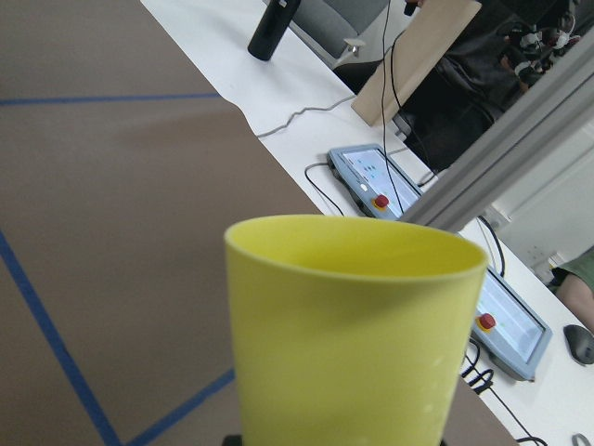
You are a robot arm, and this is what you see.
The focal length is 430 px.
1. Tell me the distance from the camera to pixel [482, 338]. Roughly is fine. Use a full sentence.
The camera is separated from pixel [482, 338] by 80 cm.
2. Which is the closer of the two, pixel [246, 93] or pixel [340, 69]? Use a full sentence.
The nearer to the camera, of pixel [246, 93] and pixel [340, 69], is pixel [246, 93].
3. Give the depth of pixel [290, 240] relative to the camera. Roughly is fine. Use a full sentence.
The distance from the camera to pixel [290, 240] is 20 cm.
4. Is pixel [189, 264] farther from the camera than pixel [228, 25]?
No
5. Roughly how far is pixel [246, 93] from pixel [189, 264] in the actual scene? Roughly is fine. Use a full sentence.
The segment joining pixel [246, 93] and pixel [189, 264] has a length of 63 cm.
